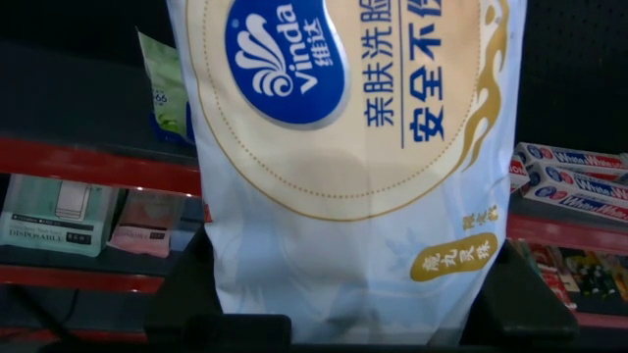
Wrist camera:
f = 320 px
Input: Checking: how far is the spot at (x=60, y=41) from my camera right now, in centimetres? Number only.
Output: 39.8
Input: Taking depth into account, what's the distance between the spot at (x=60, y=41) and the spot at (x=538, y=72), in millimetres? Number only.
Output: 763
